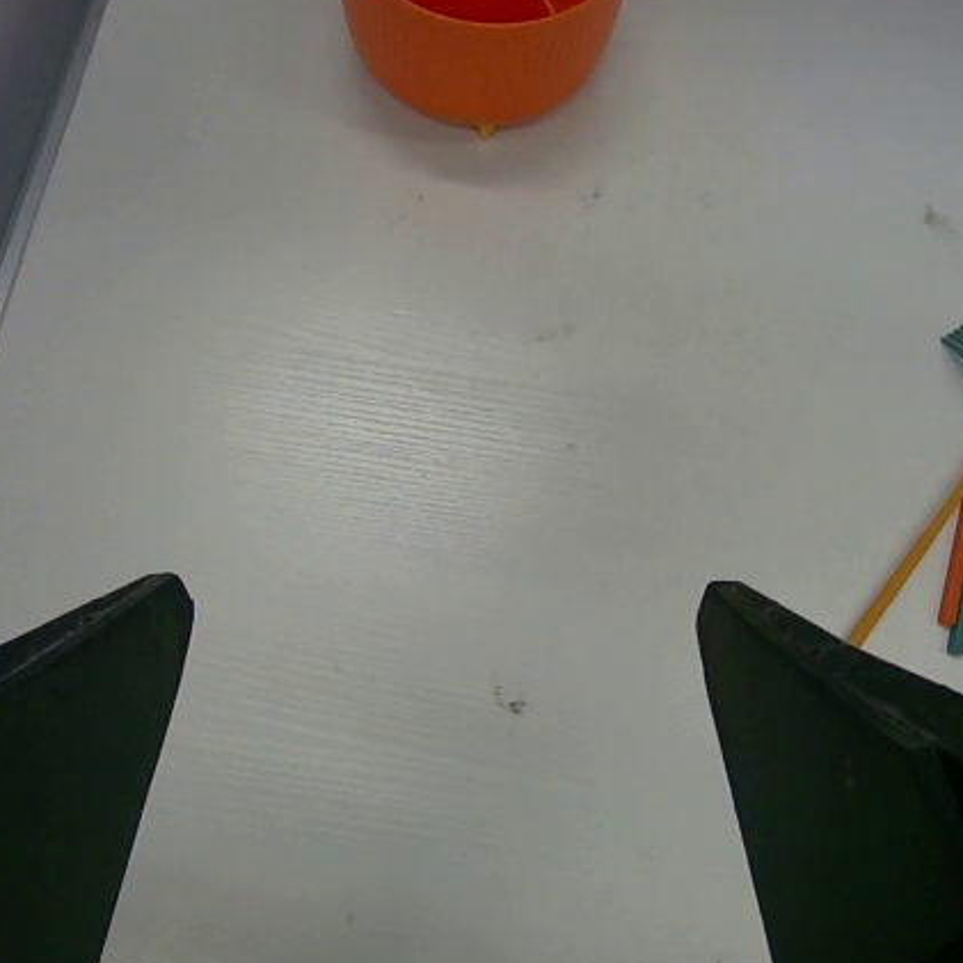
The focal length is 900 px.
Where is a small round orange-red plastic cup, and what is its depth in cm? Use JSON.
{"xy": [481, 28], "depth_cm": 39.3}
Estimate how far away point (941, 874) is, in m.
0.072
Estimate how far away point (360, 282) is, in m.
0.463
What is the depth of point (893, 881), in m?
0.081
